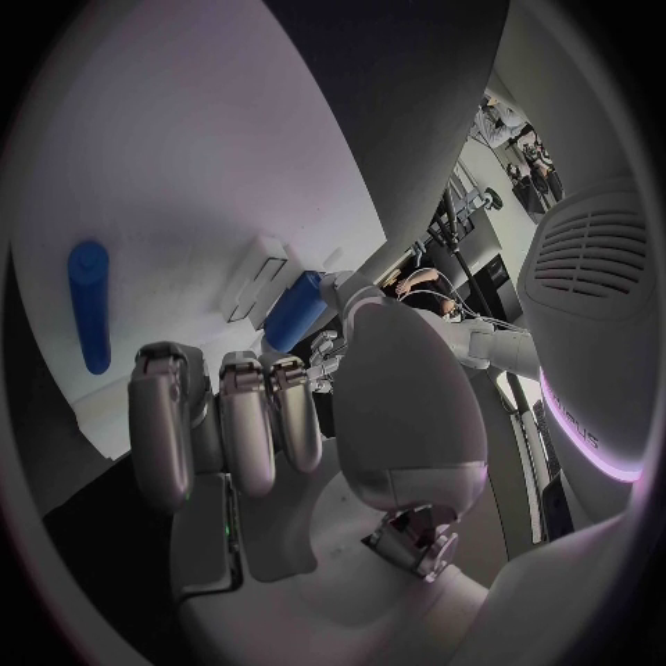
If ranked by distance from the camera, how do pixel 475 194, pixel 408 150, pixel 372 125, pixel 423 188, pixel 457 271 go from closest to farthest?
pixel 372 125
pixel 408 150
pixel 423 188
pixel 475 194
pixel 457 271

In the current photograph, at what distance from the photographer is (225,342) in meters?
0.18

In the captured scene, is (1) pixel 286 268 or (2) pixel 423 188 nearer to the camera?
(1) pixel 286 268

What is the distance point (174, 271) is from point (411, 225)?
436mm

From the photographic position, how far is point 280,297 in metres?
0.14

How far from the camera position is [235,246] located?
91 millimetres

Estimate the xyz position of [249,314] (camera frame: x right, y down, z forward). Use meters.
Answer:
(-0.062, -0.012, 0.139)

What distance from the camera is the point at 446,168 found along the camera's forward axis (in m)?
0.20

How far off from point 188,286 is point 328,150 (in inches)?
3.71

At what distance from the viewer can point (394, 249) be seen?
1.504ft

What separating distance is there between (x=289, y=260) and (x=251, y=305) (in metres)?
0.04

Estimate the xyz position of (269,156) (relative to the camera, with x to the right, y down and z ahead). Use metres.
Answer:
(-0.024, -0.058, 0.062)

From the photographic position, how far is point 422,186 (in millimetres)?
213

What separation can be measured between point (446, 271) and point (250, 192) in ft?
5.07

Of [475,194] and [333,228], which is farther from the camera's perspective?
[475,194]

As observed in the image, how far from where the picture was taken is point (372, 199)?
0.519 feet

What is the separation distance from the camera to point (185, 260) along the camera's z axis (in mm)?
71

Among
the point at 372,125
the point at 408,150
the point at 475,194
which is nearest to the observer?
the point at 372,125

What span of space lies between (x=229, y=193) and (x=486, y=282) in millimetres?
2937

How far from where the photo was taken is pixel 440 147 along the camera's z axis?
14.4cm

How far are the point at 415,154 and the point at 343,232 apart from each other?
0.309 feet

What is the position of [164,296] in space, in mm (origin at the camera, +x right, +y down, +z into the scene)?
(-85, -15, 74)

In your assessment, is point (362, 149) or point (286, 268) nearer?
point (362, 149)
